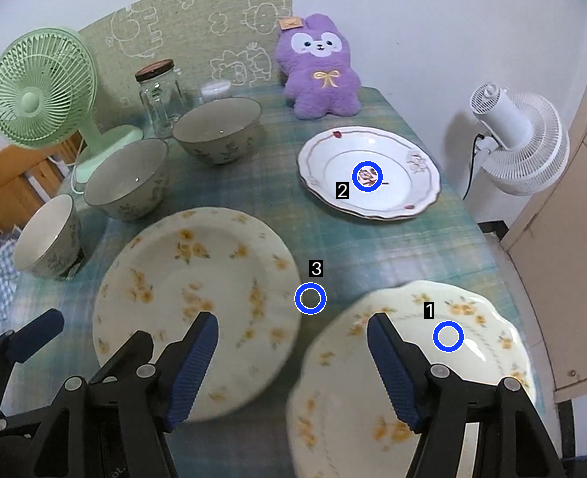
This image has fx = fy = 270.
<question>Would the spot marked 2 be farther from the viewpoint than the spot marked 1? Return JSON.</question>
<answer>{"result": true}</answer>
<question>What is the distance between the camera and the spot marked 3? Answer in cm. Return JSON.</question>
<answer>{"result_cm": 24.0}</answer>
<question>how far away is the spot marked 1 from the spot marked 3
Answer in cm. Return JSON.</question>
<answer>{"result_cm": 13.0}</answer>
